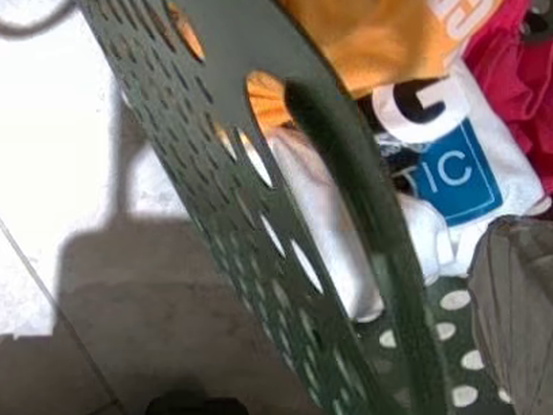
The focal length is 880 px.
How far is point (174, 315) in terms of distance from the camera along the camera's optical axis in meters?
0.603

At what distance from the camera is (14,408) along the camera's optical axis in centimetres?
57.3

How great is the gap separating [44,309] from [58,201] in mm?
74

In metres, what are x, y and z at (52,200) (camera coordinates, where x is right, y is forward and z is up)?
(-0.144, 0.554, 0.005)

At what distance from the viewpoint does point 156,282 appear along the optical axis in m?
0.594

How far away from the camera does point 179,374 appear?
61.5cm

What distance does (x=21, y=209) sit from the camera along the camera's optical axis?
547 mm

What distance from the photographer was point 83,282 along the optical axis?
1.885 feet

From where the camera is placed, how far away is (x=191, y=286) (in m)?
0.603

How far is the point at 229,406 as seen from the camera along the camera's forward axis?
581 mm

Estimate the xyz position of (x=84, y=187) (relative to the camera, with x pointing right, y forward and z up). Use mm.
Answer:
(-124, 560, 13)

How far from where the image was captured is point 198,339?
614 millimetres

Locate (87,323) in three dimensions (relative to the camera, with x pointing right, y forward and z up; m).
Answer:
(-0.127, 0.581, -0.078)
